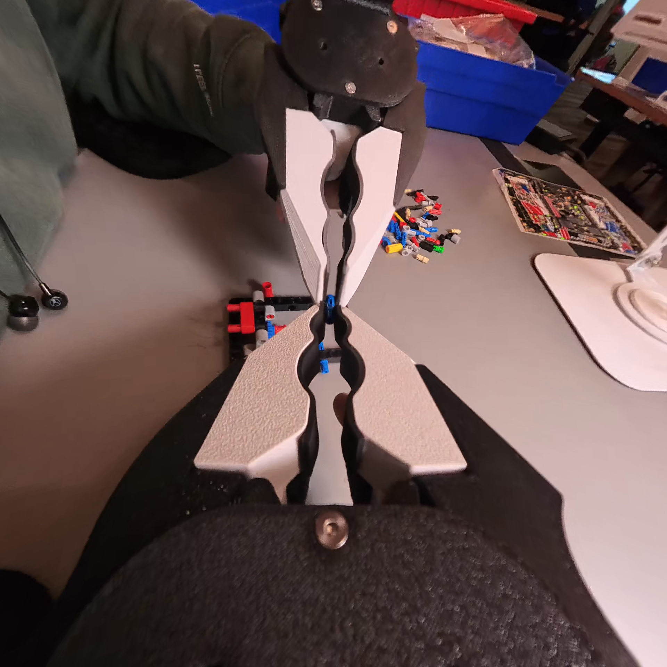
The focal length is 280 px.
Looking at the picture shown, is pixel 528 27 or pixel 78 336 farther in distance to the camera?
pixel 528 27

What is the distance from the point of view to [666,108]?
4.132ft

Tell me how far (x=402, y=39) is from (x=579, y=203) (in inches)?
17.47

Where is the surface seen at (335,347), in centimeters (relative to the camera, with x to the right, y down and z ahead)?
(0.2, 1.0, 20.6)

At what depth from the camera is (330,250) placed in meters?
0.267

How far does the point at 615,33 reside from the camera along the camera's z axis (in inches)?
12.09

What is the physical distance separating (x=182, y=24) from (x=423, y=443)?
34.7 cm

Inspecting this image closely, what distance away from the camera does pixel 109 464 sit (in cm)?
14.2

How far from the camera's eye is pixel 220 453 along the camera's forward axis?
6.6 cm

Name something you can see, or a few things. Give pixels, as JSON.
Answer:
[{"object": "blue pin", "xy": [329, 305]}]

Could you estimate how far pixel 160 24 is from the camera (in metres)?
0.228

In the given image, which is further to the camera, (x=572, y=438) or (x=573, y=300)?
(x=573, y=300)

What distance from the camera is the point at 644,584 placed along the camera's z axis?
0.505 ft

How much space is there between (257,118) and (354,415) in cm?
15.1

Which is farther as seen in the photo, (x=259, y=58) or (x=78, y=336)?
(x=259, y=58)

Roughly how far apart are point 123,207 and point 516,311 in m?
0.371

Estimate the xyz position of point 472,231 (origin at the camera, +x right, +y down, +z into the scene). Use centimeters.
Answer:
(16.5, -12.1, 33.2)

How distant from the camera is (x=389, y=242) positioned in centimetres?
27.9
